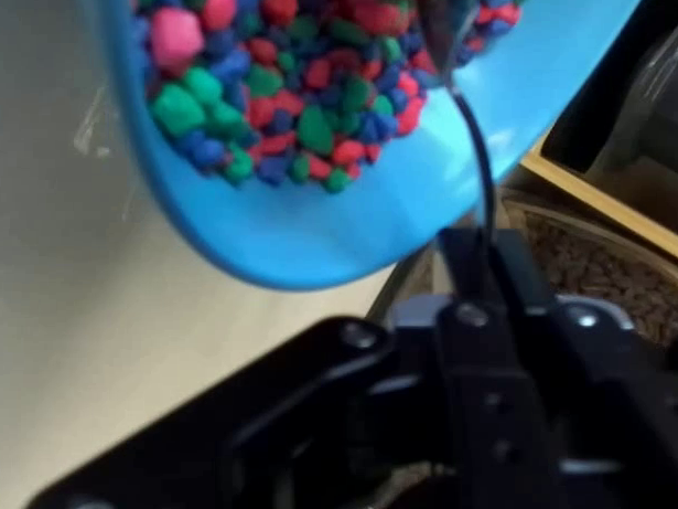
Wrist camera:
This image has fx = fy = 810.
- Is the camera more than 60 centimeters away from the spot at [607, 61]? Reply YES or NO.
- NO
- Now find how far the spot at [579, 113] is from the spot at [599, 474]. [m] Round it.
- Approximately 0.34 meters.
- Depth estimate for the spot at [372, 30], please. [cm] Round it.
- Estimated at 16 centimeters.
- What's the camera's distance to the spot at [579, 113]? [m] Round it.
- It's about 0.41 meters away.
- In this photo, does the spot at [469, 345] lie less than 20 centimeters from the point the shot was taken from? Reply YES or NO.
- YES
